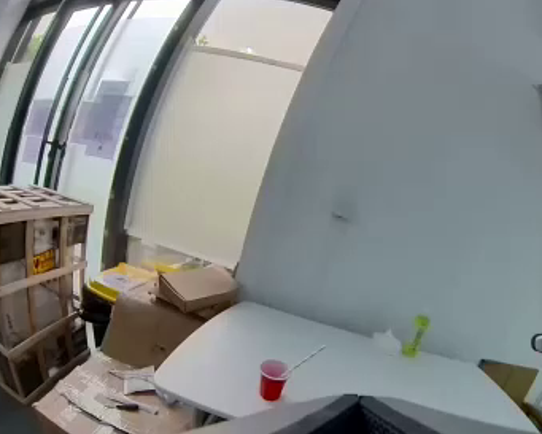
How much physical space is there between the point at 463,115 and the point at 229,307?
1376 mm

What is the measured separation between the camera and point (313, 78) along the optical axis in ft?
3.423

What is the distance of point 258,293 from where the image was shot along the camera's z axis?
1.058 meters

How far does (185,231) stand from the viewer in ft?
4.873

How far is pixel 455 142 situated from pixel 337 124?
0.556 metres

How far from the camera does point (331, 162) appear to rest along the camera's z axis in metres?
1.024

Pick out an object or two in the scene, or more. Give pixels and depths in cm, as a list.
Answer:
- thin straw (309,356): 62.9 cm
- cup (271,382): 42.9 cm

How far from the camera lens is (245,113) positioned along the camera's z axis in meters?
1.431

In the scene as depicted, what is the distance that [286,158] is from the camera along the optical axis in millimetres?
1047

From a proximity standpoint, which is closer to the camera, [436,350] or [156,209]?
[436,350]

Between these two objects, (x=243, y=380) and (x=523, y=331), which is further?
(x=523, y=331)

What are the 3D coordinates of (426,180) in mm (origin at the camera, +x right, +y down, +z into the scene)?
(670, -200, 943)

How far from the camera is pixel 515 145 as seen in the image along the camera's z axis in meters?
0.854

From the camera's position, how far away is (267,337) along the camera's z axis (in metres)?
0.721

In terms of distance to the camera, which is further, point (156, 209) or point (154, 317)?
point (156, 209)

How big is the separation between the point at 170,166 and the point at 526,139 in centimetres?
200.6

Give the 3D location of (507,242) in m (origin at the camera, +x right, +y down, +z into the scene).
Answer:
(1.180, 0.053, 0.840)

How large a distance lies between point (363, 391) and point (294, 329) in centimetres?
36.0
